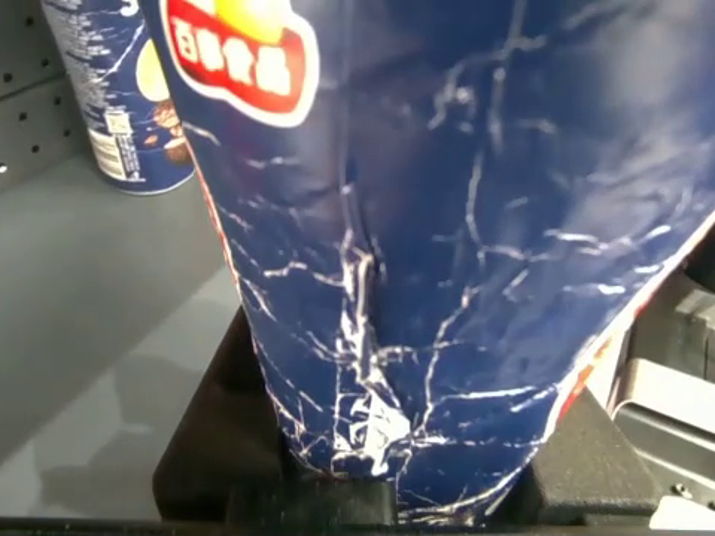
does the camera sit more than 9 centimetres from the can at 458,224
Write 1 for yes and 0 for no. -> 0
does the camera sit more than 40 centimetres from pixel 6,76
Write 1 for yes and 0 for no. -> 0
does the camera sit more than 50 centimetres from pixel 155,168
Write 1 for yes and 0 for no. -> 0
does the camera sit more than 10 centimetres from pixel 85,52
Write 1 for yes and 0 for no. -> 1
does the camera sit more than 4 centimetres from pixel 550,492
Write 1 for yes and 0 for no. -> 1
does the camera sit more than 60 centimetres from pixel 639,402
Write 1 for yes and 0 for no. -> 0
